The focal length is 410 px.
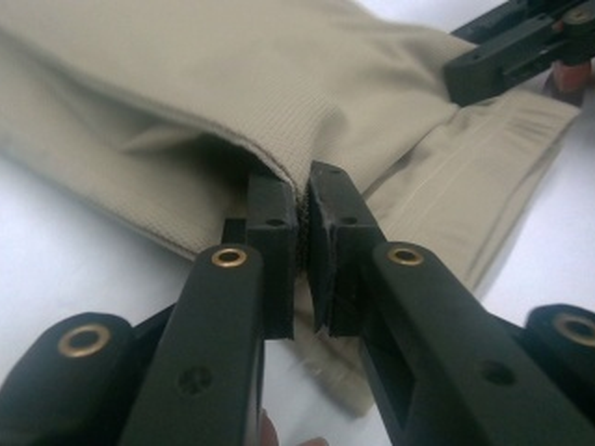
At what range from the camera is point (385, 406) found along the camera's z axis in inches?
2.82

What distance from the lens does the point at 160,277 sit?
12.2 cm

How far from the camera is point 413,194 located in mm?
130

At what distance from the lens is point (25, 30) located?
4.69 inches

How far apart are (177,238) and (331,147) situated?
53mm

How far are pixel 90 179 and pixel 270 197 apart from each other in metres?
0.057

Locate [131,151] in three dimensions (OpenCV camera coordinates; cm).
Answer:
(-5.0, -2.1, 11.8)

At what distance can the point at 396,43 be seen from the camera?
0.174 meters

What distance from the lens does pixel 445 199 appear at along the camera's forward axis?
132 mm

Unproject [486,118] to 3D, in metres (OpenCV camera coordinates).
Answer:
(0.076, -0.043, 0.168)

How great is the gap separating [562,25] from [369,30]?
0.075 m

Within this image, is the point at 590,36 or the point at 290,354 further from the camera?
the point at 590,36

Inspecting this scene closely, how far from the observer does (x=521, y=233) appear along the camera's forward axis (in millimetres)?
167

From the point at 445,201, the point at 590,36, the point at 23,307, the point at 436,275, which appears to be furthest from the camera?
the point at 590,36

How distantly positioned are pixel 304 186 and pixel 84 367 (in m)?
0.064

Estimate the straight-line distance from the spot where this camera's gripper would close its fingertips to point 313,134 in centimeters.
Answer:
2.1

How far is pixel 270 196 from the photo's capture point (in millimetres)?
91

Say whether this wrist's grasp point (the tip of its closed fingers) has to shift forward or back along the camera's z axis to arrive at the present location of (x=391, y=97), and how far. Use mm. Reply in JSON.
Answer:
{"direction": "forward", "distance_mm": 56}

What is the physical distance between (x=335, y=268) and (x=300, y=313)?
1.29 inches

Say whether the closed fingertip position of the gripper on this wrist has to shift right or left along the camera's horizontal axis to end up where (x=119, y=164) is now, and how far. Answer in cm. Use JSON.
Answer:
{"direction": "left", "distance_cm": 5.0}

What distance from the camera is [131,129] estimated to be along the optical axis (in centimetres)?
11.8

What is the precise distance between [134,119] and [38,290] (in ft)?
0.190

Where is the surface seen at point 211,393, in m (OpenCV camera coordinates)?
(-0.010, 0.020, 0.047)

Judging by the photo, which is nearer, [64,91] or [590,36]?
[64,91]

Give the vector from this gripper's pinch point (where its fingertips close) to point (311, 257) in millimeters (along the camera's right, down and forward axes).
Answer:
(5, 13, -11)

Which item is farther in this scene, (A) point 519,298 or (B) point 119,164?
(A) point 519,298

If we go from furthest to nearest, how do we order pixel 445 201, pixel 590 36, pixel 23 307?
pixel 590 36 > pixel 445 201 > pixel 23 307
